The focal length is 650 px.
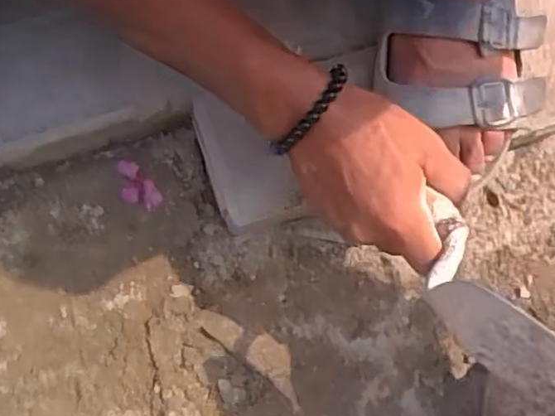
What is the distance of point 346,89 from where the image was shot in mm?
374

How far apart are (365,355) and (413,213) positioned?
19.8 cm

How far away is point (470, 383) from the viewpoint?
21.21 inches

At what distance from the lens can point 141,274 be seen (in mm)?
526

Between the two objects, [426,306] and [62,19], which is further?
[426,306]

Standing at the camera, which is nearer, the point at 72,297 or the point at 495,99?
the point at 495,99

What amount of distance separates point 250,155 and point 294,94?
4.65 inches

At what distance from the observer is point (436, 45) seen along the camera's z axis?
0.458 m

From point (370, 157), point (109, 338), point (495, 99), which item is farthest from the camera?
point (109, 338)

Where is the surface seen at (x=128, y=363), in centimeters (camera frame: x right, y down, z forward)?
(-11.7, 12.1, 51.5)

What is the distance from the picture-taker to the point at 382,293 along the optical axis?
545mm

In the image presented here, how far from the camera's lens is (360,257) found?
547 millimetres

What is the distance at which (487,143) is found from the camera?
0.485m

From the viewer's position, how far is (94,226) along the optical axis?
1.722ft

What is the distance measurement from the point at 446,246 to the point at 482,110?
132 millimetres

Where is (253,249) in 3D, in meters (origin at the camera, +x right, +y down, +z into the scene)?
(-0.021, 0.032, 0.532)

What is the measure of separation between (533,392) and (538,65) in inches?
10.98

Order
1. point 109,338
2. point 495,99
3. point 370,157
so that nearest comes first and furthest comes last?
point 370,157, point 495,99, point 109,338

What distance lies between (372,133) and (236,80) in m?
0.085

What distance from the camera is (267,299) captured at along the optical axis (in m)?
0.531

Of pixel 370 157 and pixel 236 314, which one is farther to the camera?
pixel 236 314

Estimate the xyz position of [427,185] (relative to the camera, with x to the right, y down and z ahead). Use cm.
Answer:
(8.6, -1.4, 39.0)

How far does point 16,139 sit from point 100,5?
0.489 feet
